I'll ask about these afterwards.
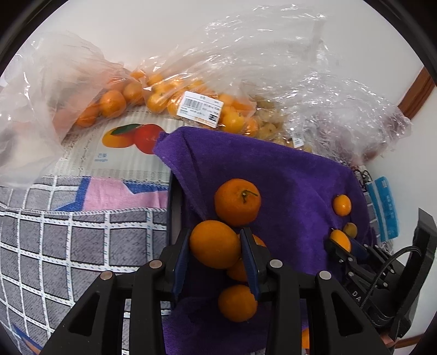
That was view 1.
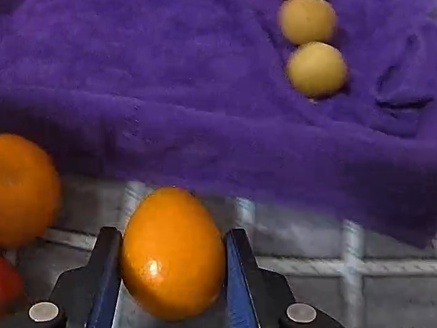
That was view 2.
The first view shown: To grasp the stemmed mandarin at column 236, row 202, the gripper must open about 4 centimeters.
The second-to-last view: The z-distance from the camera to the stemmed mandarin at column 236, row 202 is 14 centimeters.
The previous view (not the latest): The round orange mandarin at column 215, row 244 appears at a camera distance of 10 centimeters.
